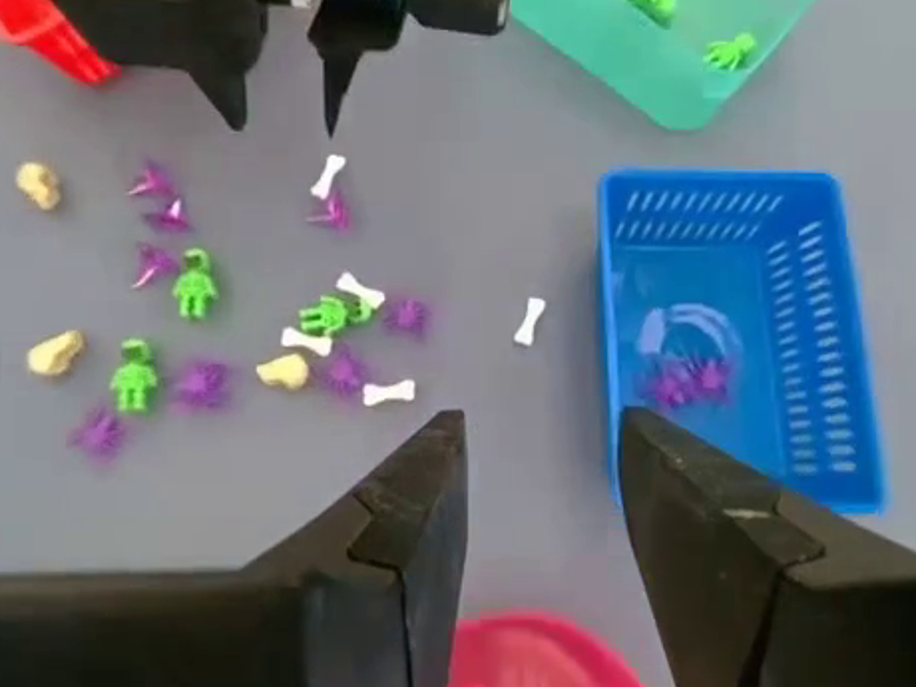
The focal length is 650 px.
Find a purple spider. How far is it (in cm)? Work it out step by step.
Location: (204, 377)
Endpoints: (174, 385), (226, 385)
Size in pixels = 226 - 174 = 52 px
Physical size: about 2.4 cm
Depth = focal length * physical size / size in pixels = 650 * 2.4 / 52 = 30.0 cm
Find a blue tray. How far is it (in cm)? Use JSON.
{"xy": [725, 257], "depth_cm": 34.4}
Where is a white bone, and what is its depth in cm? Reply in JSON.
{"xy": [381, 393], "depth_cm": 31.7}
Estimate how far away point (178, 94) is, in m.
0.35
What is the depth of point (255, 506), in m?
0.30
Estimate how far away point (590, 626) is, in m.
0.30
